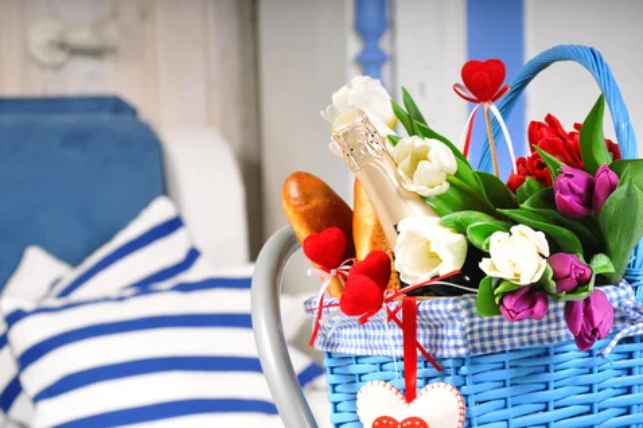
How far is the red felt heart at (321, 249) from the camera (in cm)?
157.4
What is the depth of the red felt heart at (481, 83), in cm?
160.9
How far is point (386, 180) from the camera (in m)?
1.547
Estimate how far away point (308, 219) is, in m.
1.616
